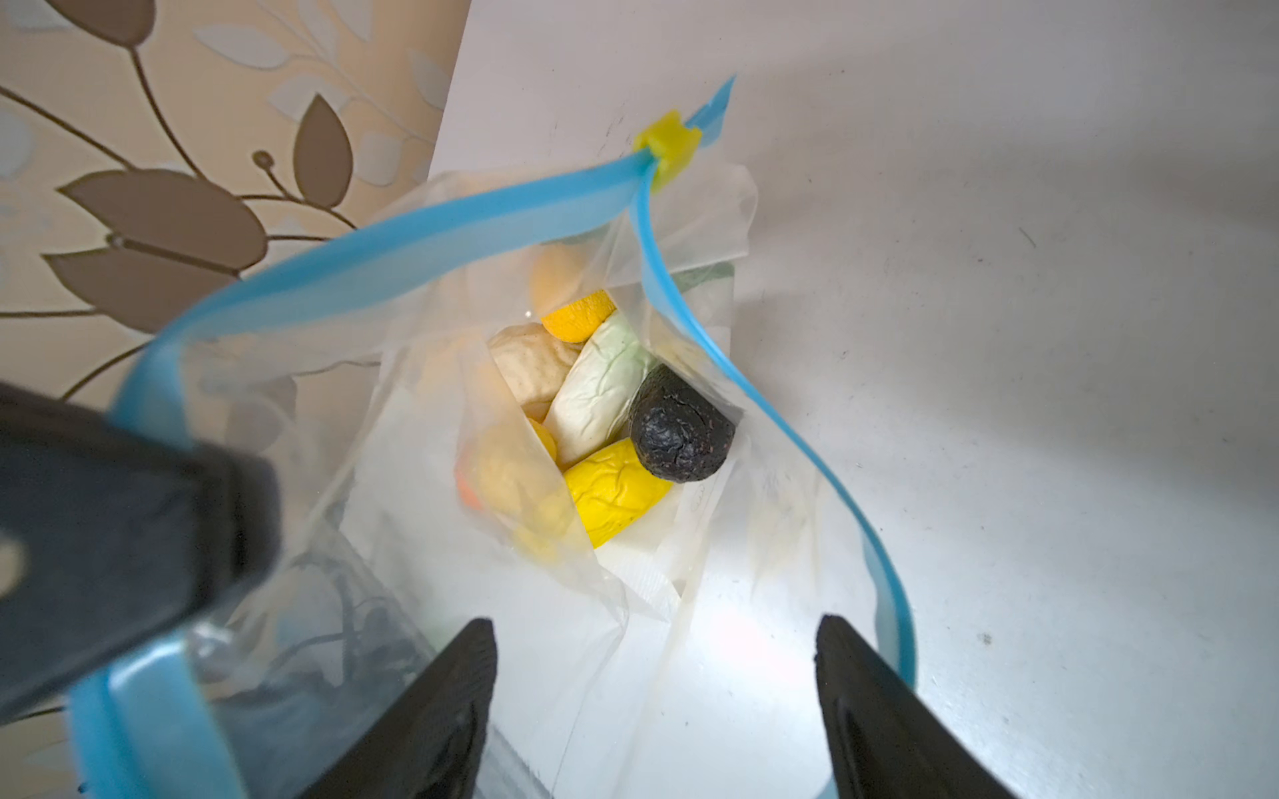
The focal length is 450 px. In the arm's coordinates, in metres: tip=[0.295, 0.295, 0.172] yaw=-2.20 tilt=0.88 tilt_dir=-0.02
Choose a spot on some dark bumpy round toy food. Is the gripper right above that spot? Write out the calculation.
Dark bumpy round toy food: pixel (681, 434)
Where the gripper would land: (834, 555)
Error right in the picture: about -0.051 m
Error up in the picture: about 0.055 m
Picture right, in the arm's axes = (cos(yaw), sin(yaw)) = (cos(-2.20), sin(-2.20)) = (-0.589, -0.808)
Picture up, in the arm's axes = (-sin(yaw), cos(yaw)) = (0.808, -0.589)
Move = error right * picture right + error up * picture up = -0.051 * (-0.589, -0.808) + 0.055 * (0.808, -0.589) = (0.074, 0.009) m
Goal = tip + move = (0.295, 0.295) + (0.074, 0.009) = (0.369, 0.304) m
Length of the move = sqrt(0.074^2 + 0.009^2) = 0.075 m
Lined up (within 0.02 m)? 0.075 >= 0.02, so no
